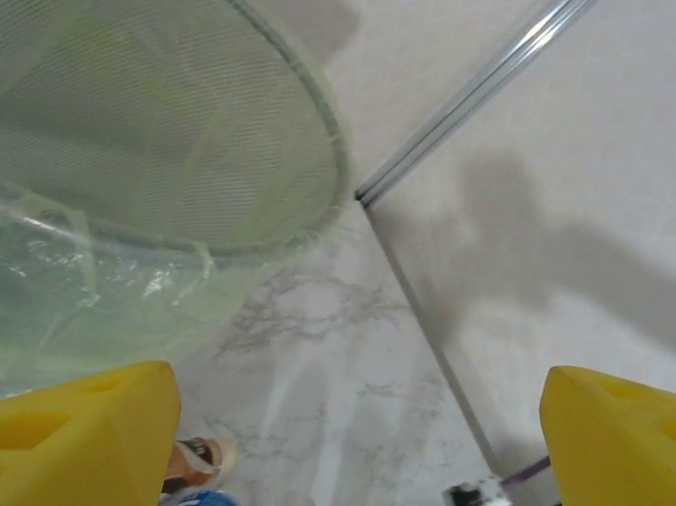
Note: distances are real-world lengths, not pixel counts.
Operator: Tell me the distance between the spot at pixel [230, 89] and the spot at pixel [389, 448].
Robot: 44.5 centimeters
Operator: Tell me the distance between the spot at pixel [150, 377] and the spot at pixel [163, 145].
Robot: 33.8 centimeters
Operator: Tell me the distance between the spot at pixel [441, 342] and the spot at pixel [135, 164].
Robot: 59.0 centimeters
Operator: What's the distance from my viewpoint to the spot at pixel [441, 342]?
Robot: 81.7 centimeters
